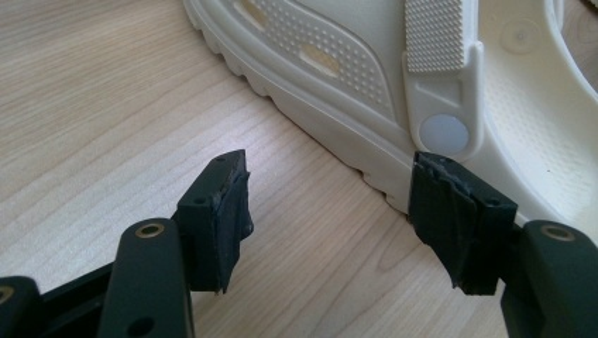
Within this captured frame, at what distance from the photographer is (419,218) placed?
94 mm

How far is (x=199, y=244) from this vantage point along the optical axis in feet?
0.236

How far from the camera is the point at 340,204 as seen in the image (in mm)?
146

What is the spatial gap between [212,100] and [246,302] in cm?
9.2

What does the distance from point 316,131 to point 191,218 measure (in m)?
0.087

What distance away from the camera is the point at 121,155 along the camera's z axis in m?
0.129

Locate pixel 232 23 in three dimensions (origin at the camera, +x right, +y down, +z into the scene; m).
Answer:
(-0.029, -0.064, 0.134)

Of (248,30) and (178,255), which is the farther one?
(248,30)

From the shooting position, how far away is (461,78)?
0.091m

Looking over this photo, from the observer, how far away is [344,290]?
13.3 centimetres

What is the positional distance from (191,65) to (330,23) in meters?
0.076

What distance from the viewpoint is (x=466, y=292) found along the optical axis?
7.7 centimetres

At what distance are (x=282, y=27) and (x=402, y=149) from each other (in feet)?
0.225

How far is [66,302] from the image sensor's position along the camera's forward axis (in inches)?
2.36

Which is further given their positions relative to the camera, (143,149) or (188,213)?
(143,149)

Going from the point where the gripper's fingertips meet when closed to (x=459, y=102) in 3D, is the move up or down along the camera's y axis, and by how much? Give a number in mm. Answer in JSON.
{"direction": "up", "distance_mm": 23}

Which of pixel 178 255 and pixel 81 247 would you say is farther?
pixel 81 247

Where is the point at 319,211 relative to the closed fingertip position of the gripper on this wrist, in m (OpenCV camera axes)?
(0.000, 0.018, 0.031)

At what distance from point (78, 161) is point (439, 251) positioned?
137 mm

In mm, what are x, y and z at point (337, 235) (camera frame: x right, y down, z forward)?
(18, 31, 141)

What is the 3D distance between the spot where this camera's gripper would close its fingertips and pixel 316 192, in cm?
3.5

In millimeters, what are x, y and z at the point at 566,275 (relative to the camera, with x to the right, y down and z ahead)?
(47, 19, 54)

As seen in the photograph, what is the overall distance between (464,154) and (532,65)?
7.7 cm

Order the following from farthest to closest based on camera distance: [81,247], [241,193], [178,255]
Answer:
[81,247]
[241,193]
[178,255]

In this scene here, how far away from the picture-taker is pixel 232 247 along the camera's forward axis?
0.274 feet

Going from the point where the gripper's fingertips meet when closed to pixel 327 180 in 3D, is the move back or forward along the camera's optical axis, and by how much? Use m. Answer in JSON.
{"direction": "forward", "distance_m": 0.037}

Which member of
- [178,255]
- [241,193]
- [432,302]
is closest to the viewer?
[178,255]
